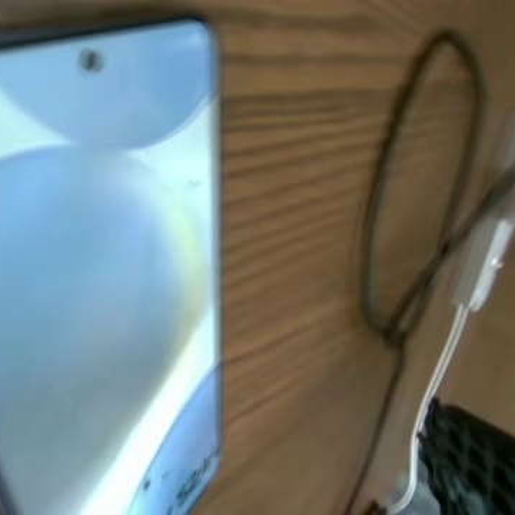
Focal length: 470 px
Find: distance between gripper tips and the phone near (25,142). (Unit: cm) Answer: 6.3 centimetres
